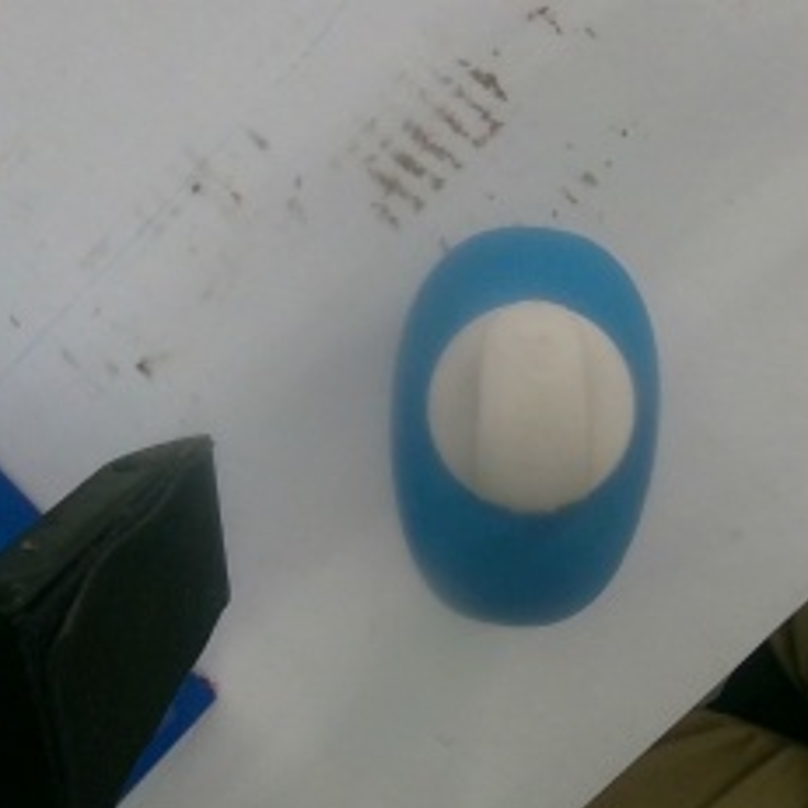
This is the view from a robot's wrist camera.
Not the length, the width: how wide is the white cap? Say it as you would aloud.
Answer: Three centimetres.
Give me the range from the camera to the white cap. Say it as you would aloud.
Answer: Eleven centimetres.
